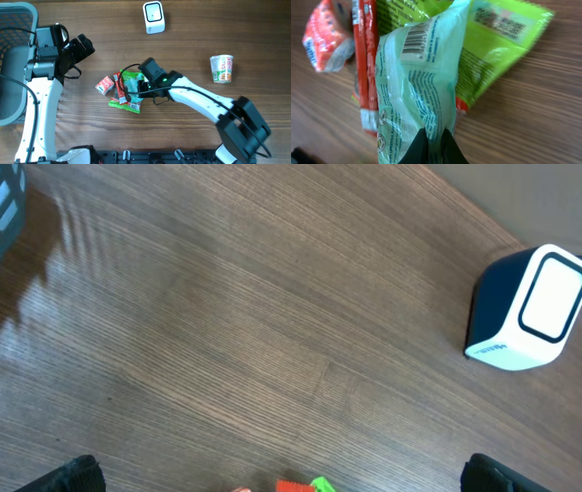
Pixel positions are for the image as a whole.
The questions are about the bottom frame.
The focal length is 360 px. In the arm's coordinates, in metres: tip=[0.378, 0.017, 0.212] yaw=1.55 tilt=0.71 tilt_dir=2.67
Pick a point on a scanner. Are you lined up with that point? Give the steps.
Scanner: pixel (534, 311)
Where the gripper would land if it went straight down: (191, 427)
Gap right in the image ≈ 0.334 m
Gap up in the image ≈ 0.118 m
Image right, in the arm's axes = (cos(yaw), sin(yaw)) = (cos(1.55), sin(1.55)) = (0.021, 1.000)
Image up, in the arm's axes = (-sin(yaw), cos(yaw)) = (-1.000, 0.021)
Move = gap right · image right + gap up · image up = 0.334 · (0.021, 1.000) + 0.118 · (-1.000, 0.021) = (-0.111, 0.336) m
Target = tip + move = (0.378, 0.017) + (-0.111, 0.336) = (0.267, 0.353) m
Length of the move = √((-0.111)² + 0.336²) = 0.354 m
Lined up (within 0.02 m)? 0.354 ≥ 0.02, so no
